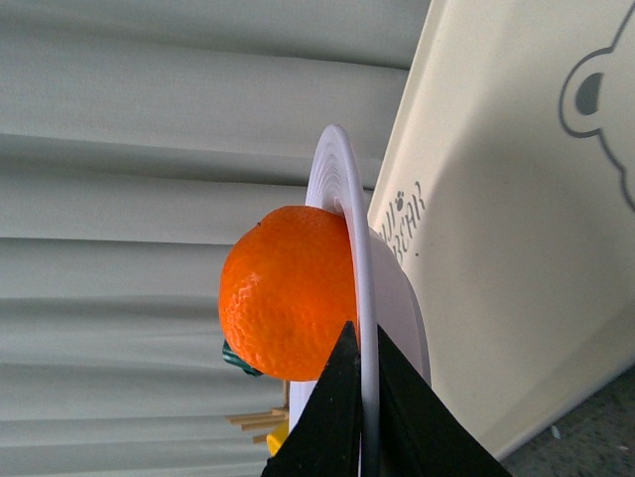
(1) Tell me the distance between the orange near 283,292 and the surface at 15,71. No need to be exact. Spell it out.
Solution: Thirteen inches.
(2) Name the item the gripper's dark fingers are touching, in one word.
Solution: Plate
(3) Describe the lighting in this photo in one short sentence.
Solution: The lighting is soft and fairly dim, with gentle shadows.
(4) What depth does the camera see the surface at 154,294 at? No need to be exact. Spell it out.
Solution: Twenty inches.
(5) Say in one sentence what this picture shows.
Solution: Dark gripper fingers hold a pale plate tilted on its edge, with an orange fruit beside it, a cream-coloured surface with a cartoon animal drawing on the right, and grey curtain-like folds on the left.
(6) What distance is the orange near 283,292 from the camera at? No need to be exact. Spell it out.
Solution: Five inches.
